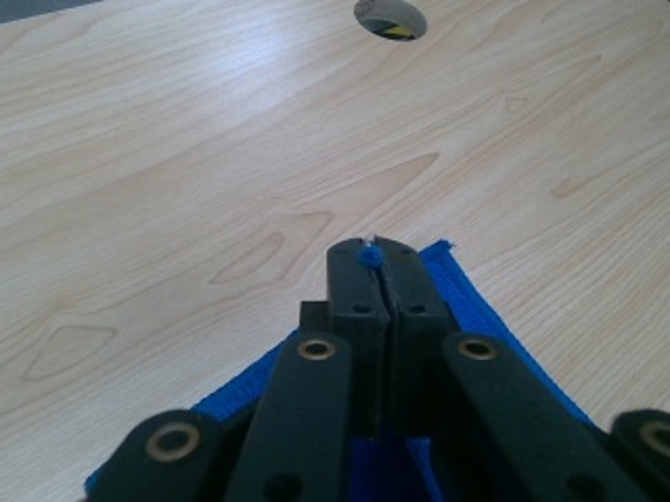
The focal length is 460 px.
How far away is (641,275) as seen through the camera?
0.719 ft

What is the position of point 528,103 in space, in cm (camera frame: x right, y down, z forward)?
(11.6, -8.9, 27.5)

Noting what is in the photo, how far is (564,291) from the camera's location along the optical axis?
20.6 cm

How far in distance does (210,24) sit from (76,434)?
0.737 feet

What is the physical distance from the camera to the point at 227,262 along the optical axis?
18.2 cm

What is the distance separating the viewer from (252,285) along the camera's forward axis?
0.179 meters

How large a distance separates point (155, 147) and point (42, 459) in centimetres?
13.2

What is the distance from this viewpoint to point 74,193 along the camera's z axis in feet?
0.608

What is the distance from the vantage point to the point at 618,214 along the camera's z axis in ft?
0.783

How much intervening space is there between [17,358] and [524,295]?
7.74 inches

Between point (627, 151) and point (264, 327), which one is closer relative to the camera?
point (264, 327)

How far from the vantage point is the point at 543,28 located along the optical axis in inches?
12.82

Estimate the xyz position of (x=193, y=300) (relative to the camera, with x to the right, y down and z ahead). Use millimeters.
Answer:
(-54, 19, 171)

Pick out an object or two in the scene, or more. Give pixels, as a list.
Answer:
- blue towel [488, 323]

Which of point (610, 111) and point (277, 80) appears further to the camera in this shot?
point (610, 111)

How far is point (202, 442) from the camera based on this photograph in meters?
0.057

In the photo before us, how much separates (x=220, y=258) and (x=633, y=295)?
18.6 cm

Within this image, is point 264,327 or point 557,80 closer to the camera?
point 264,327
